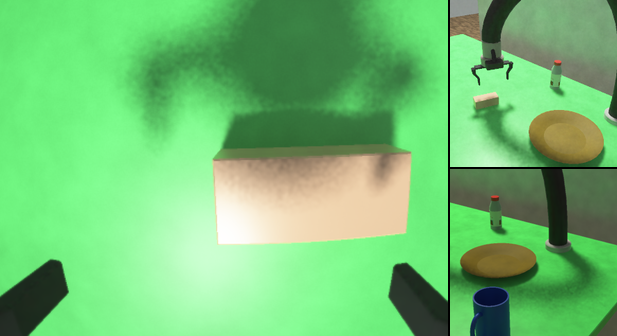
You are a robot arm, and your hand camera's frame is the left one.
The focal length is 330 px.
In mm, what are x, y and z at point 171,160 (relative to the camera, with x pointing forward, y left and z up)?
(175, 28, 4)

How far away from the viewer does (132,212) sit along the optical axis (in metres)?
0.18

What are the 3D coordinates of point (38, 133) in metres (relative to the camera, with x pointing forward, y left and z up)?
(0.180, 0.114, 0.018)

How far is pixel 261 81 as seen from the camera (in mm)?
162

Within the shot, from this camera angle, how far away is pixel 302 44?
0.16m

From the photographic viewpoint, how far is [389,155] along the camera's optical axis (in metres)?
0.13

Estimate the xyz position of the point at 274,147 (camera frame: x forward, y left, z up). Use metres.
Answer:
(0.166, -0.026, 0.010)

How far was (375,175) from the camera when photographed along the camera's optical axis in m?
0.13

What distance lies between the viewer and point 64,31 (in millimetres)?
168

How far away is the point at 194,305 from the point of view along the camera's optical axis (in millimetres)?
190

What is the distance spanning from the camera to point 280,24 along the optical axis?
156 millimetres

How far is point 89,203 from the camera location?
0.18 m
